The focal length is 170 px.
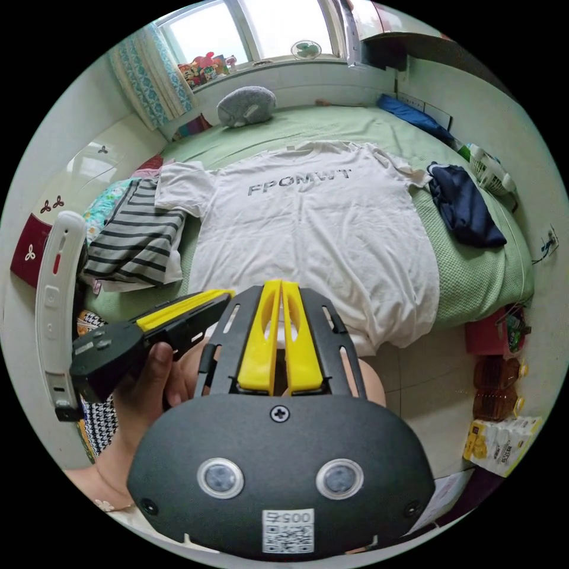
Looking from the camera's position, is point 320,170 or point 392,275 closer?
point 392,275

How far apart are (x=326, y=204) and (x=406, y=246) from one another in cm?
22.6

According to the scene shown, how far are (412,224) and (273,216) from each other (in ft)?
1.205

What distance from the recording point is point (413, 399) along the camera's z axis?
0.615m

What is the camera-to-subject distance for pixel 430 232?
323 mm

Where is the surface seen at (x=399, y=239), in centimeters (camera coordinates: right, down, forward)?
(26.3, -11.3, 32.1)

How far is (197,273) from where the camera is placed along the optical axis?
1.350ft

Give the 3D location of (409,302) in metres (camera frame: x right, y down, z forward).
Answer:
(0.260, 0.030, 0.291)

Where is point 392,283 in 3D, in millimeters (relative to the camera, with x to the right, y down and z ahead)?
(219, -9, 302)

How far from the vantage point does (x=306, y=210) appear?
40.5cm

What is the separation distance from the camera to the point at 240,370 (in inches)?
2.51

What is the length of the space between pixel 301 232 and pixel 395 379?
869 millimetres

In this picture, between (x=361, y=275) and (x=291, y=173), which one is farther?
(x=291, y=173)

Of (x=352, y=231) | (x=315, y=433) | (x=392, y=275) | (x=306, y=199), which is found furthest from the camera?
(x=306, y=199)

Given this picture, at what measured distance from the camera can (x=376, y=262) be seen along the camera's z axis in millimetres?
319

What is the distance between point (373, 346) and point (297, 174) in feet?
1.798

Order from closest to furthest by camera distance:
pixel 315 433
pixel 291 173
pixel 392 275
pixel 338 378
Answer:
1. pixel 315 433
2. pixel 338 378
3. pixel 392 275
4. pixel 291 173

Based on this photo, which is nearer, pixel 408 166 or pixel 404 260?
pixel 404 260

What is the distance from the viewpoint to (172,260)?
0.392 meters

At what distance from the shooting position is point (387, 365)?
0.711m

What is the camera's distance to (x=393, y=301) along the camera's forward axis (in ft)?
0.968

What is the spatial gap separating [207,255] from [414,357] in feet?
3.465

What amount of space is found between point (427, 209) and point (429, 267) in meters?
0.206
